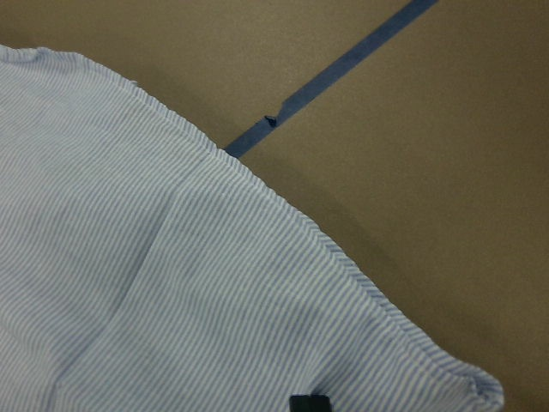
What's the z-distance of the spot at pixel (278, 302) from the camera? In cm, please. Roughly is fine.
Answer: 17
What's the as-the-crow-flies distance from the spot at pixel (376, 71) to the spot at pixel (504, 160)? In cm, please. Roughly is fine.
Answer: 8
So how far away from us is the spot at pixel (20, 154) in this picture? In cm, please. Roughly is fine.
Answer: 21
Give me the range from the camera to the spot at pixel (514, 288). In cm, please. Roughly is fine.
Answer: 17
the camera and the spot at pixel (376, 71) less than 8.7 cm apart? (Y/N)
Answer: N.
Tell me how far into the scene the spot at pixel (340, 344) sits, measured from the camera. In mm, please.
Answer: 159
